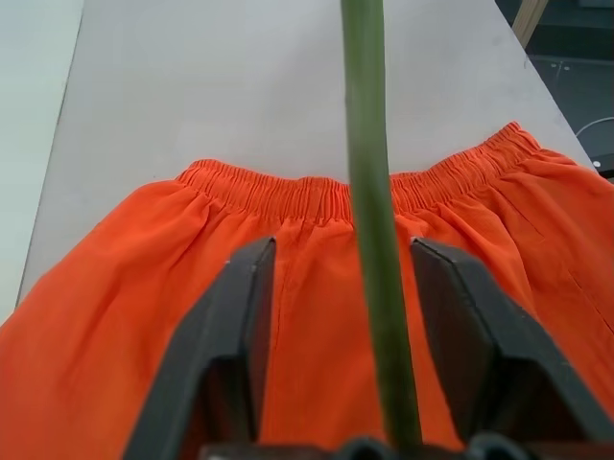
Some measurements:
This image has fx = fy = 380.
Operator: What's the camera depth reading for the surface at (205, 244)? Round it. Don't use digits.
Robot: twenty-two centimetres
Operator: Please give distance of the surface at (205, 244) from the surface at (75, 90). Round it. Don't use digits.
Robot: twenty-three centimetres
Operator: camera to the surface at (535, 81) distance pls
Round it. Don't use digits.
Robot: twenty-nine centimetres
Operator: The surface at (171, 415) — depth? Round it. Don't use digits.
Robot: six centimetres
Operator: Compare the depth of the surface at (292, 436) and the surface at (113, 213); which is closer to the camera?
Robot: the surface at (292, 436)
Operator: Does the surface at (75, 90) lie farther from the camera than the surface at (341, 241)?
Robot: yes
Operator: What distance separates the surface at (535, 81) from the surface at (292, 436)? Round it. Don't use digits.
Robot: thirty centimetres
